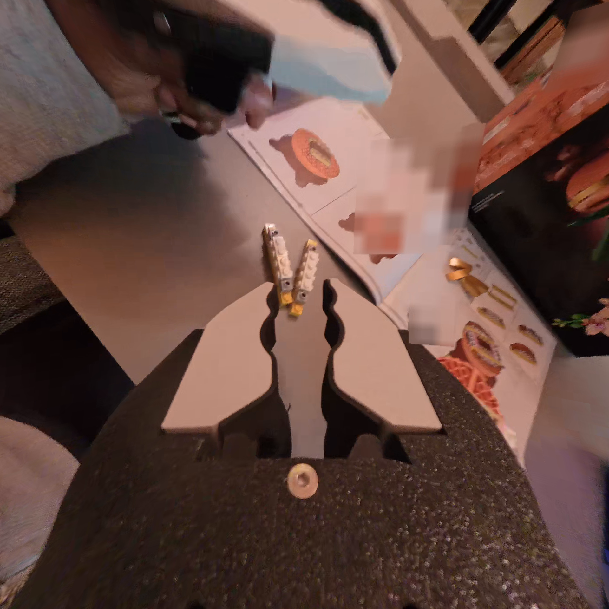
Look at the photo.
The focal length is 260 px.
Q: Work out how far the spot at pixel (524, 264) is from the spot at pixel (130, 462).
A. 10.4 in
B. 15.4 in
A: B
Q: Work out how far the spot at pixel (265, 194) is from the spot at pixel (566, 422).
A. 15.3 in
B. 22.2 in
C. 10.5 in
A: A
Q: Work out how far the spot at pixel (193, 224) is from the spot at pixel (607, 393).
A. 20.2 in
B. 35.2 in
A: A
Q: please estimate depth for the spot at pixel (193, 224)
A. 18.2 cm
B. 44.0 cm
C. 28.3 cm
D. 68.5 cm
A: A
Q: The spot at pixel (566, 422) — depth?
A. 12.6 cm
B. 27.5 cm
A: B
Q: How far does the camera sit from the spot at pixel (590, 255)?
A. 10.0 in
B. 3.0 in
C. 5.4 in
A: A
